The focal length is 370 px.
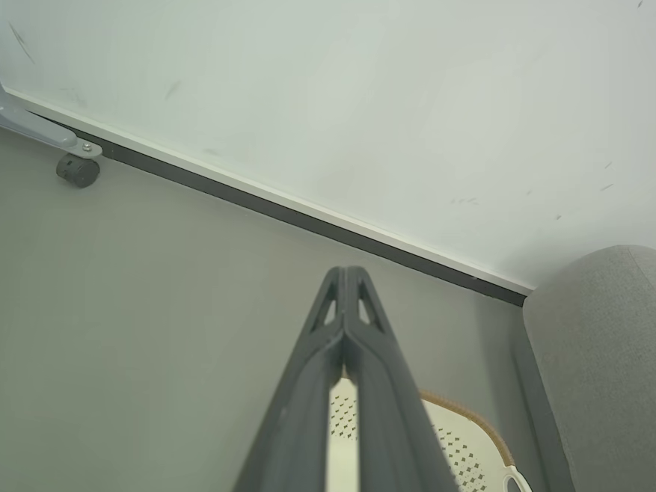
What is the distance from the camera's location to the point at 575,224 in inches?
27.28

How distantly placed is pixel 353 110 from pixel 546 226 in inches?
17.48

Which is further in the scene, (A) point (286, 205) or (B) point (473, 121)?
(A) point (286, 205)

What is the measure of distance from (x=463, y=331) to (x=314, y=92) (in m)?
0.544

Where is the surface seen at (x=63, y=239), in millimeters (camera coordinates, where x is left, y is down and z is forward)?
(408, -10, 567)

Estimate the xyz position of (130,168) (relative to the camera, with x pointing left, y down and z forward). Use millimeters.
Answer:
(376, -148, 710)

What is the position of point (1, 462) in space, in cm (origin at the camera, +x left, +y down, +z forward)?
(34.6, 22.9, 36.4)

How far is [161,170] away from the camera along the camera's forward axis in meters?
0.713

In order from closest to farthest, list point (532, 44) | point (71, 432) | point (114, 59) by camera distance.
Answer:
point (71, 432)
point (532, 44)
point (114, 59)

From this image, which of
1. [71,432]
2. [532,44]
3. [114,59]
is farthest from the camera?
[114,59]

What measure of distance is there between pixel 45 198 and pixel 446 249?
0.744 meters

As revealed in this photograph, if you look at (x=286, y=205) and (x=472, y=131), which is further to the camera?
(x=286, y=205)

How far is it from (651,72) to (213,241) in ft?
2.482

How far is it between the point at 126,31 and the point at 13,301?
43.0 cm

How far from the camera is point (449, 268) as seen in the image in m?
0.789

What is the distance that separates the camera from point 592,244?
28.18 inches

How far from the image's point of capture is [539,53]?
0.524 meters

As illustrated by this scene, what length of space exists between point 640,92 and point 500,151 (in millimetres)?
218

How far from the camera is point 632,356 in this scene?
456 mm

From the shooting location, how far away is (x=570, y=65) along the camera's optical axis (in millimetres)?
527

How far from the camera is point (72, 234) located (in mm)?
580

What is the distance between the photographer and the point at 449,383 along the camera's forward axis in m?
0.641
